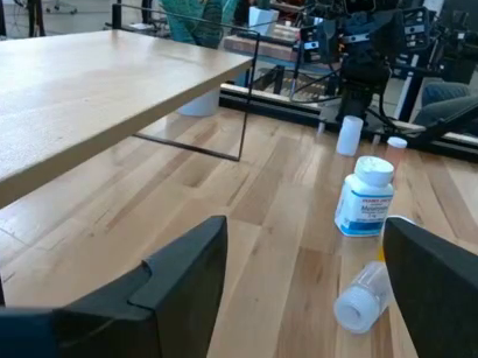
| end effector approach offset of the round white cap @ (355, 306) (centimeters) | 14.0 |
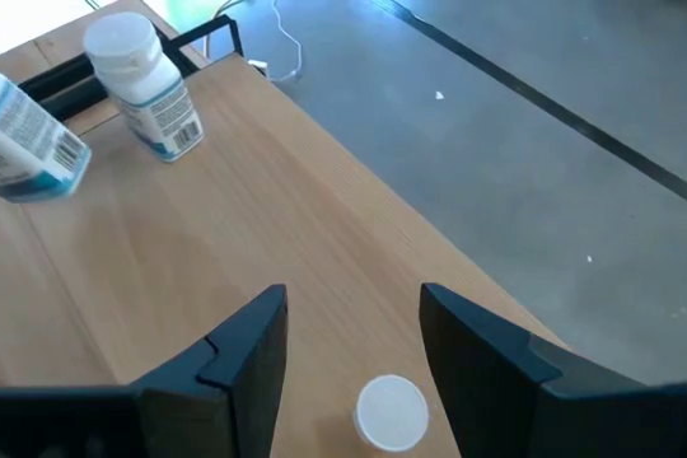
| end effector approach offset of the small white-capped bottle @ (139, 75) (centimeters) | 15.9 |
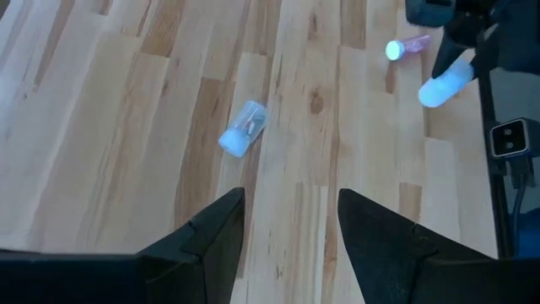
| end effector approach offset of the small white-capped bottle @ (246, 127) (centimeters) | 20.6 |
